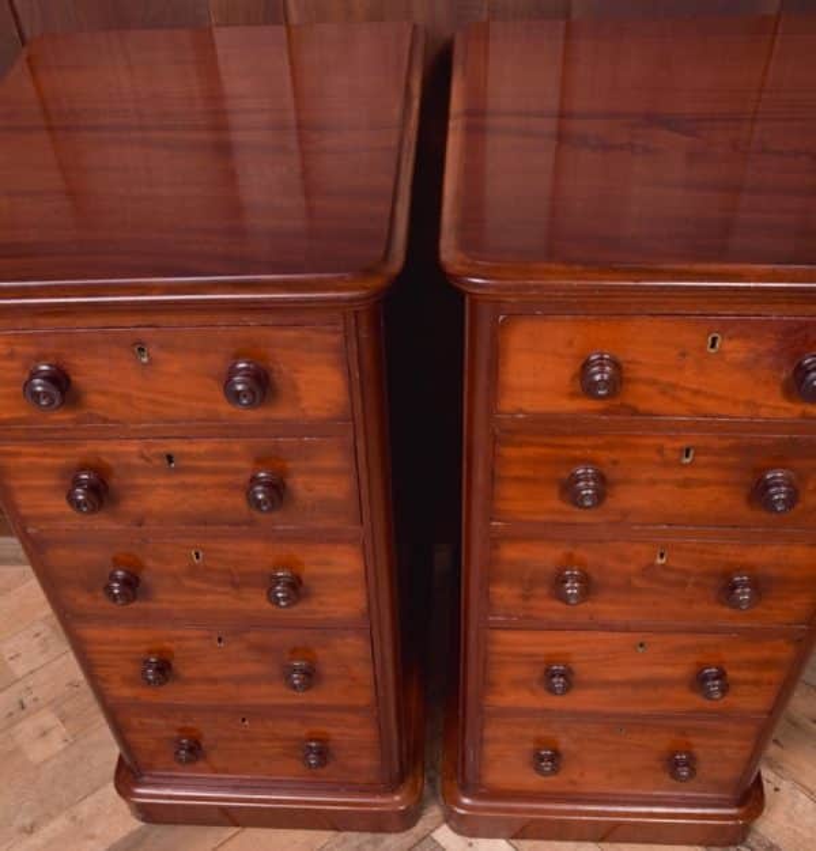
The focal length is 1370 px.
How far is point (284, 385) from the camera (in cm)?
138.9
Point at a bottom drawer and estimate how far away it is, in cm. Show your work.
Location: (615, 755)
Opposite edges: (482, 755), (751, 755)
Size in pixels = 751 − 482 = 269 px
True size ≈ 34.6 cm
Depth = focal length × true size ÷ size in pixels = 1370 × 34.6 ÷ 269 = 176.2 cm
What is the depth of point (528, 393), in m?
1.39
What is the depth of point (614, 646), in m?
1.62
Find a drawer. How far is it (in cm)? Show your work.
Location: (206, 579)
Opposite edges: (42, 571), (363, 585)
Size in pixels = √((363 − 42)² + (585 − 571)²) = 321 px
True size ≈ 36.9 cm
Depth = focal length × true size ÷ size in pixels = 1370 × 36.9 ÷ 321 = 157.5 cm
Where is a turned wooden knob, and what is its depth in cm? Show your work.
Location: (246, 385)
Opposite edges: (244, 408), (248, 360)
Size in pixels = √((248 − 244)² + (408 − 360)²) = 48 px
True size ≈ 4.8 cm
Depth = focal length × true size ÷ size in pixels = 1370 × 4.8 ÷ 48 = 137.0 cm
